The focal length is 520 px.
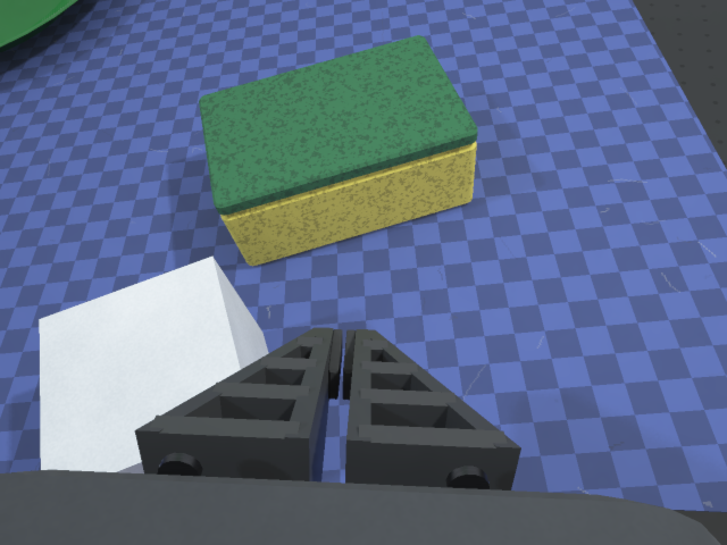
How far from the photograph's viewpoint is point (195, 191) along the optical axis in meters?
0.236

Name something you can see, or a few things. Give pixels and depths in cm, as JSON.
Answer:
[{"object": "sponge", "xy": [337, 149], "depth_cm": 18.4}, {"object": "block", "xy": [136, 362], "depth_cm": 13.5}]

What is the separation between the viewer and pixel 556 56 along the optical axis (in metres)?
0.255

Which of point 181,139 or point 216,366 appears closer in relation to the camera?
point 216,366

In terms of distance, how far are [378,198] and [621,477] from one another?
11.9 cm

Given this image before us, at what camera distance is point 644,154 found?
0.707 feet

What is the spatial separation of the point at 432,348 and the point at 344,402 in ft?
0.116

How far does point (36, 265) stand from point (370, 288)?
14.6 cm

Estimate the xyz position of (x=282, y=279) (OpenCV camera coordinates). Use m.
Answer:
(-0.032, 0.003, 0.205)

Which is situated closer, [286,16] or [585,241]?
[585,241]

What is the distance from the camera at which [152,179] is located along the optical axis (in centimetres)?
24.4

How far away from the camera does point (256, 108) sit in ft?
0.659

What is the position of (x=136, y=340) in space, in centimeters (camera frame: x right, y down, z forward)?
(-6.0, 1.8, 13.9)

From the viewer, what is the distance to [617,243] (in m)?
0.195

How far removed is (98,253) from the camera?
224 millimetres

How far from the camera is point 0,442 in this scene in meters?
0.183

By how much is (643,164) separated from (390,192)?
0.107 m

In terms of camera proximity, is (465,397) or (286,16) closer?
(465,397)
